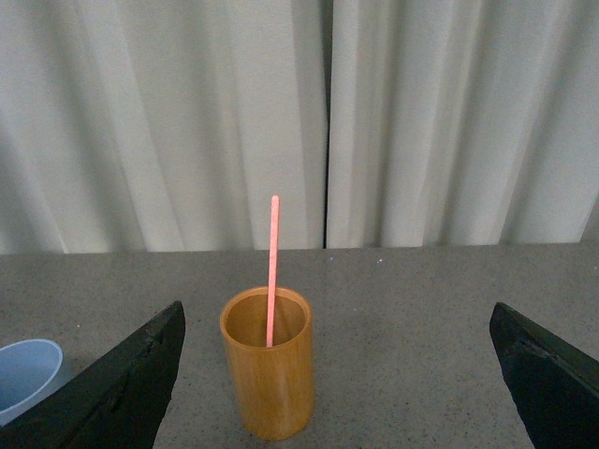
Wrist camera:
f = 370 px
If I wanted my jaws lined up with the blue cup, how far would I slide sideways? left by 0.264 m
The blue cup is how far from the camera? 0.354 m
